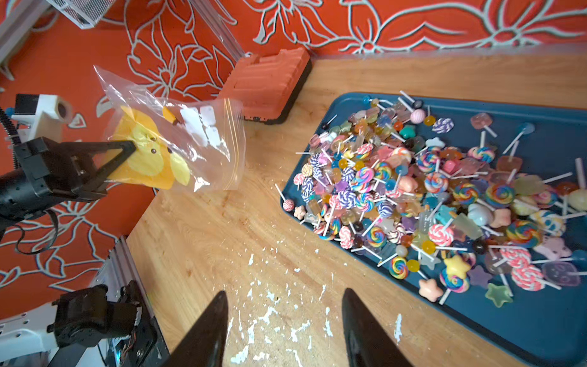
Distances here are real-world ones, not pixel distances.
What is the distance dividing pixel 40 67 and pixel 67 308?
51.3 cm

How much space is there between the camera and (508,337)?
223 millimetres

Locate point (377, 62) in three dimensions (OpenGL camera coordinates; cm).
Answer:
(18.0, 24.5, -46.2)

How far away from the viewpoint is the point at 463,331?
24.1cm

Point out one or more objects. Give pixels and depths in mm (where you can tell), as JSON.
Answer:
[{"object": "ziploc bag", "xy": [213, 159]}, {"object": "blue tray", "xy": [530, 329], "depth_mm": 219}]

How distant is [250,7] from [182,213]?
0.575 meters

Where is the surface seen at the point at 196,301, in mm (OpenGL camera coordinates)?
(-202, -227, -434)

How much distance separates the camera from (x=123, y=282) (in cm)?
58.6

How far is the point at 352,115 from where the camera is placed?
0.419 m

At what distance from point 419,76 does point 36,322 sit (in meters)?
0.809

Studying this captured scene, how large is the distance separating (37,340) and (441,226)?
678mm

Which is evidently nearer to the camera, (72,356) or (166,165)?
(166,165)

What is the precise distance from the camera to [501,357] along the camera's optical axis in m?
0.220

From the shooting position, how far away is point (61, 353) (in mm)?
586

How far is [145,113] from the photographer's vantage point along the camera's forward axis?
0.318 m

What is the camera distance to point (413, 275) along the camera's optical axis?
0.920ft

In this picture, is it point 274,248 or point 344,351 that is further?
point 274,248

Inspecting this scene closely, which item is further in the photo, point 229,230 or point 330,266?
point 229,230
